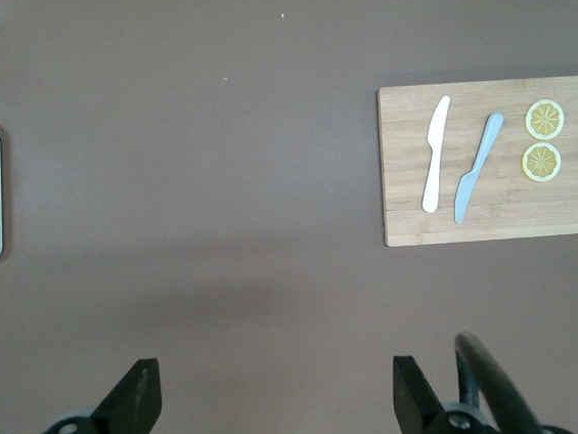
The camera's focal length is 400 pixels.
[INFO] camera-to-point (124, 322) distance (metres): 0.62
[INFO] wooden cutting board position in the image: (494, 227)
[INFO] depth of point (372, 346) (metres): 0.62
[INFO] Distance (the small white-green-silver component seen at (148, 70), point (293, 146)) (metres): Not visible.
